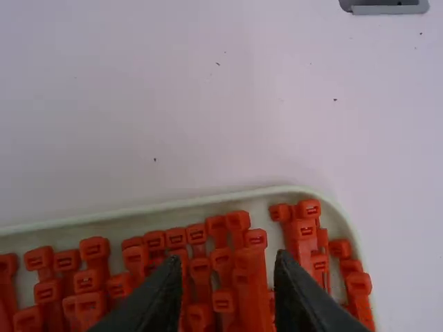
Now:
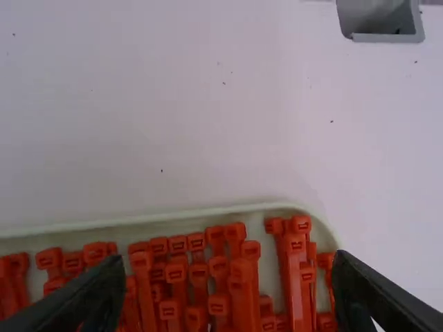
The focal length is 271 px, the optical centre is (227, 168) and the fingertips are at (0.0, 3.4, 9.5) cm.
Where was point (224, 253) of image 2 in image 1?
[227, 244]
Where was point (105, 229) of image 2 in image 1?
[97, 224]
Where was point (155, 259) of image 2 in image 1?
[151, 254]
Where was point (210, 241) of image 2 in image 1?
[210, 232]
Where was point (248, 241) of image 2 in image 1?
[253, 229]
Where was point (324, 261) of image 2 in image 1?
[338, 249]
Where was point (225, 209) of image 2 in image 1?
[224, 197]
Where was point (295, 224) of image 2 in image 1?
[303, 209]
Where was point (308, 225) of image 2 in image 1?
[317, 209]
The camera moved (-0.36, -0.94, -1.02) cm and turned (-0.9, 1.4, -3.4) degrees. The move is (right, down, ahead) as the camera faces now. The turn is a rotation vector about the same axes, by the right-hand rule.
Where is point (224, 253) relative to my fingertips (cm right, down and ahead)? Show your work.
Match in image 1: (227, 244)
Lens distortion: small
With the camera's turn undone = (227, 244) rotated by (0.9, -1.4, 3.4) degrees = (216, 239)
Disparity in y = 239 - 253 = -14 px
Pixels from centre = 239 - 168 = 71 px
Depth = (focal length × move down - pixels from centre × move ahead) / disparity = (271 × (-0.94) - 71 × (-1.02)) / (-14) = (-254.74 - (-72.42)) / (-14) = -182.32 / (-14) = 13.0 cm
Right of the camera = (x - centre x) × depth / focal length = (224 - 227) × 13.0 / 271 = -0.1 cm
Down from the camera = (y - centre y) × depth / focal length = (253 - 168) × 13.0 / 271 = 4.1 cm
Offset = (right, down, depth) - fingertips = (-0.1, 4.1, 13.0) - (0.0, 3.4, 9.5) = (-0.1, 0.7, 3.5) cm
Is that point where the fingertips would close? no
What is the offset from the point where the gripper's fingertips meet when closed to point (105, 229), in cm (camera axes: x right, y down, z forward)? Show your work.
Match in image 1: (97, 224)
Lens distortion: small
With the camera's turn undone = (97, 224) rotated by (0.9, -1.4, 3.4) degrees = (86, 212)
Disparity in x = 86 - 105 = -19 px
Pixels from centre = 86 - 227 = -141 px
Depth = (focal length × move right - pixels from centre × move ahead) / disparity = (271 × (-0.36) - (-141) × (-1.02)) / (-19) = (-97.56 - 143.82) / (-19) = -241.38 / (-19) = 12.7 cm
Right of the camera = (x - centre x) × depth / focal length = (105 - 227) × 12.7 / 271 = -5.7 cm
Down from the camera = (y - centre y) × depth / focal length = (229 - 168) × 12.7 / 271 = 2.9 cm
Offset = (right, down, depth) - fingertips = (-5.7, 2.9, 12.7) - (0.0, 3.4, 9.5) = (-5.7, -0.5, 3.2) cm
Is that point where the fingertips would close? no
